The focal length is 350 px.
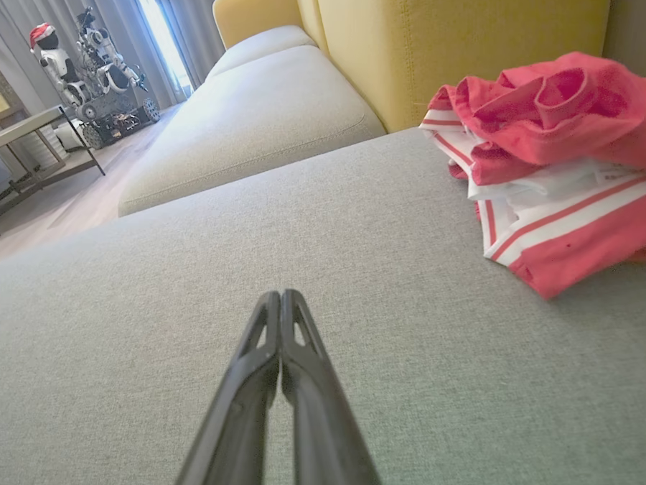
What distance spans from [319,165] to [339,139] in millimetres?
246

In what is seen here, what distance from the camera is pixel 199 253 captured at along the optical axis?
32.6 centimetres

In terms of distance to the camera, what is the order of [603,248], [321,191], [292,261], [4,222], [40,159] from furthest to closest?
[40,159], [4,222], [321,191], [292,261], [603,248]

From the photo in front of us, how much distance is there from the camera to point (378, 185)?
13.67 inches

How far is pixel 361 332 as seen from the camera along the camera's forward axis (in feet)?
0.717

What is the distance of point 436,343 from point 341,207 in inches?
6.32

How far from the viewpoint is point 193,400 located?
206 millimetres

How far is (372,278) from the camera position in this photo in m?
0.250

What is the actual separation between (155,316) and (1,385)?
14.9 cm

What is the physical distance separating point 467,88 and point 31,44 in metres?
4.120

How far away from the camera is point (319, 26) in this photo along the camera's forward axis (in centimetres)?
157.5

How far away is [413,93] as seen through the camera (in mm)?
596

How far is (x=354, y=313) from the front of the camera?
0.757ft

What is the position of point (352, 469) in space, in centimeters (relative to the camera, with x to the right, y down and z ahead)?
(0.5, 3.6, 5.4)

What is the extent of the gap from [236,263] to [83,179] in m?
2.573

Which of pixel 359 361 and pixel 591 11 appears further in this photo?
pixel 591 11

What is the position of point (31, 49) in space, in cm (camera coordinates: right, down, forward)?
(-264.5, -178.0, 297.9)

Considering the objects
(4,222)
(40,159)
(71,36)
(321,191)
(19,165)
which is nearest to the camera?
(321,191)

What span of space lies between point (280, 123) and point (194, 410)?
60.4 cm

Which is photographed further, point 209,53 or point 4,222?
point 209,53

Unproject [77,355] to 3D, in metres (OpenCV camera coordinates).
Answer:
(-0.200, 0.091, 0.258)

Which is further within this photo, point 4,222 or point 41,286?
point 4,222

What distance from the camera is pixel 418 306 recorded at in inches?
8.85
